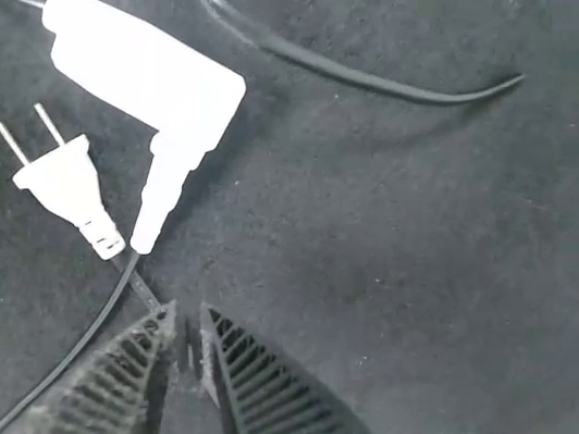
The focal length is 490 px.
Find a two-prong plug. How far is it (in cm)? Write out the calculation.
Position in the image: (63, 180)
Opposite edges: (34, 195), (97, 172)
Size in pixels = √((97 - 34)² + (195 - 172)²) = 67 px
Physical size ≈ 2.2 cm
Distance from the camera = focal length × physical size / size in pixels = 490 × 2.2 / 67 = 16.1 cm
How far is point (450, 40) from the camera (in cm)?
15.6
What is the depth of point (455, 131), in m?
0.165
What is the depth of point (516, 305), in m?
0.189
